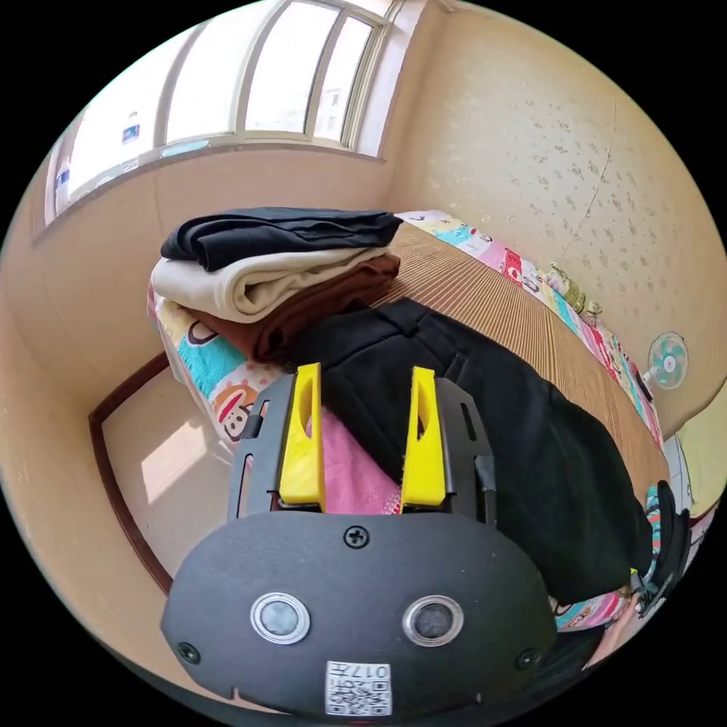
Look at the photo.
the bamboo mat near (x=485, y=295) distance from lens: 0.499 metres.
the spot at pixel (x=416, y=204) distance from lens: 1.212 metres.
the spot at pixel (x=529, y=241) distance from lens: 0.922 metres.
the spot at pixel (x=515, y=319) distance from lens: 0.463 metres.
